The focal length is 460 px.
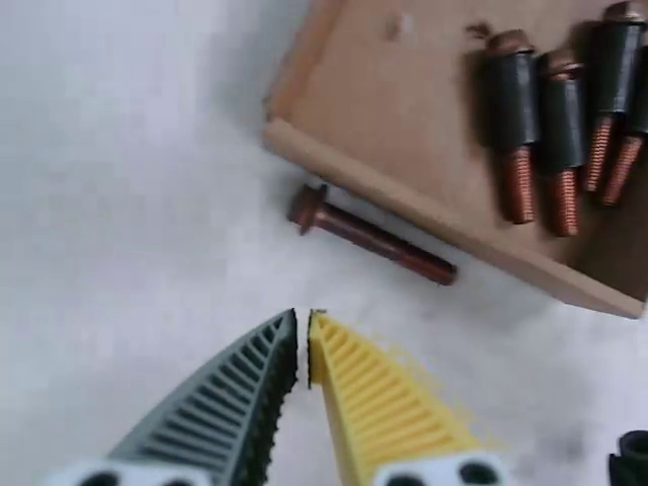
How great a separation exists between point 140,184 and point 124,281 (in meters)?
0.04

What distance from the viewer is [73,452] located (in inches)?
6.59

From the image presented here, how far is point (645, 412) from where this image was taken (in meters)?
0.20

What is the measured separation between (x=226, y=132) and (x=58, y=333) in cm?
9.2

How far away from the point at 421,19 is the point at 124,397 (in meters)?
0.18

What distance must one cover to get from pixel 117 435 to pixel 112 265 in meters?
0.06

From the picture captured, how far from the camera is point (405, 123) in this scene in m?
0.17

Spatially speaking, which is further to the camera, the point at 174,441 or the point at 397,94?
the point at 397,94

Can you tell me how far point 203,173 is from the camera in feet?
0.53

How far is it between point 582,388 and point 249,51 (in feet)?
0.62

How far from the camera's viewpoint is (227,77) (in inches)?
6.28

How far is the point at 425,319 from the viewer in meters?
0.18

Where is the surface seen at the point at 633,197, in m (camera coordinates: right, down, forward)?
(0.123, -0.015, 0.179)

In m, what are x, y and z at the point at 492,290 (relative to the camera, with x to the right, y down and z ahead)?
(0.070, 0.021, 0.182)

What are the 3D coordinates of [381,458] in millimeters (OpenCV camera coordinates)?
(12, 40, 83)

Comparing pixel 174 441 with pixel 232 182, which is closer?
pixel 174 441

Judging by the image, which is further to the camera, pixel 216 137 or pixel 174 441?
pixel 216 137

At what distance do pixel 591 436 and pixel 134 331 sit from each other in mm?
196

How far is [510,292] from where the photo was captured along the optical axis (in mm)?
183

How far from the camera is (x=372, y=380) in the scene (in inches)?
4.05

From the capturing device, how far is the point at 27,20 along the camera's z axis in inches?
5.73
